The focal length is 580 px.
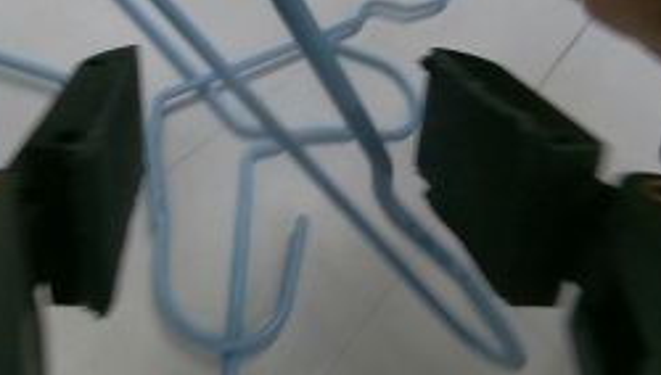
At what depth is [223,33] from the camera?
10.22 inches

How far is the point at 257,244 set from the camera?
21.6 centimetres

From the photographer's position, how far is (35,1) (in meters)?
0.223

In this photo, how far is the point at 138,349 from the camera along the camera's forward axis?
0.179 meters

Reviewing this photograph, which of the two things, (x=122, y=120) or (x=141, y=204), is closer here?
(x=122, y=120)

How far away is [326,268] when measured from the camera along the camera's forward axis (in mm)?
224

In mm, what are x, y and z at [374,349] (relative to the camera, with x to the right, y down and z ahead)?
(15, 58, 217)

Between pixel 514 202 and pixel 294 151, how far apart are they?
6.31 inches

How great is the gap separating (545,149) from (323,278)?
14.6 cm

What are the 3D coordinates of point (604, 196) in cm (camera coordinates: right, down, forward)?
(3.7, 0.1, 8.6)

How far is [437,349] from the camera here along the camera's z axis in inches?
9.01

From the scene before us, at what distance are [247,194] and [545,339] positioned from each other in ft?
0.449

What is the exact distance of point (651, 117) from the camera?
37.5 cm

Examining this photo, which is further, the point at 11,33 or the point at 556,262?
the point at 11,33

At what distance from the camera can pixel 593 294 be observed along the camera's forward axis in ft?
0.279

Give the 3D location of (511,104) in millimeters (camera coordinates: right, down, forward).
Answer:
(28, -13, 95)

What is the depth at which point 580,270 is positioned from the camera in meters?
0.090

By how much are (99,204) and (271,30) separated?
0.212 meters

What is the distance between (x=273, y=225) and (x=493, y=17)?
0.218 m

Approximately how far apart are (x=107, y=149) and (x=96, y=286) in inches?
0.82

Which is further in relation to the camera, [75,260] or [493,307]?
[493,307]

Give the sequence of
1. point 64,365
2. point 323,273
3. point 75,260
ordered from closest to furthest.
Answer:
1. point 75,260
2. point 64,365
3. point 323,273

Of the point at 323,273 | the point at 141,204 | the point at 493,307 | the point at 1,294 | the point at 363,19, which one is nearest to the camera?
the point at 1,294
